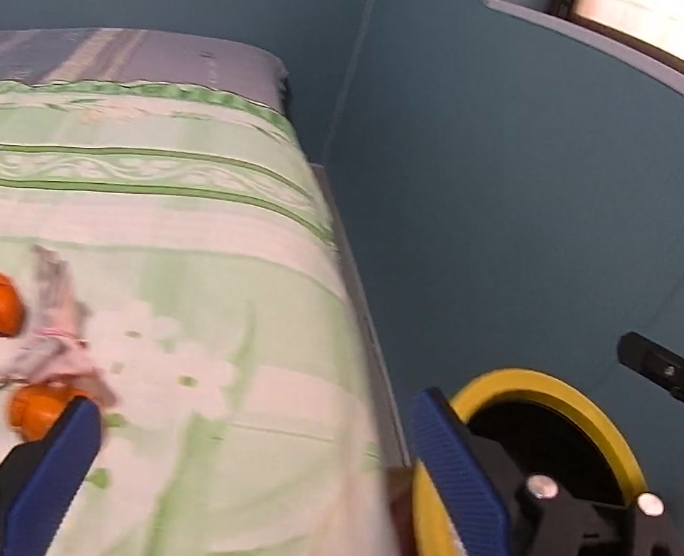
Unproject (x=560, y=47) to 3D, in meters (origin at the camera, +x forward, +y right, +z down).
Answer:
(0.582, 0.383, -0.371)

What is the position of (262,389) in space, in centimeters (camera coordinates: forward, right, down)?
(30.3, -5.6, 8.1)

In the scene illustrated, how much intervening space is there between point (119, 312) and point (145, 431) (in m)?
0.117

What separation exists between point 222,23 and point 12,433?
159.3 cm

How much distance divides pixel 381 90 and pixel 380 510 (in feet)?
4.226

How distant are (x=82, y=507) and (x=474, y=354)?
27.06 inches

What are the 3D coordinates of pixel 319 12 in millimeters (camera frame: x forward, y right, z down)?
(1428, -42, -1001)

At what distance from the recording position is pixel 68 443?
77mm

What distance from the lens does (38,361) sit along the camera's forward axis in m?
0.229

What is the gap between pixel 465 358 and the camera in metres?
0.784

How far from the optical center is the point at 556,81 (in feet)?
1.969

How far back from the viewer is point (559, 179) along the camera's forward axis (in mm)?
604

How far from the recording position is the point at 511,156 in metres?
0.716

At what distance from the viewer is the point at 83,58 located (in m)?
0.934

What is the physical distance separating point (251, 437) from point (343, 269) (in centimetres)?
108.5

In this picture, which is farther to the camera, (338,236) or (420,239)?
(338,236)

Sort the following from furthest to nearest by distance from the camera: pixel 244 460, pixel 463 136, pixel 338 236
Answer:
1. pixel 338 236
2. pixel 463 136
3. pixel 244 460

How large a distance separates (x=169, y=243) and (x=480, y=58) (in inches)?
29.95

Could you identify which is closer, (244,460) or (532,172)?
(244,460)

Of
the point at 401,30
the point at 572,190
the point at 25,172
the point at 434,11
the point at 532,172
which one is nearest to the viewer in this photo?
the point at 25,172

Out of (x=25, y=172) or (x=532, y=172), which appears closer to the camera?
(x=25, y=172)

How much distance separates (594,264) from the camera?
0.529 m

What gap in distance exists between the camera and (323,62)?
1567 mm
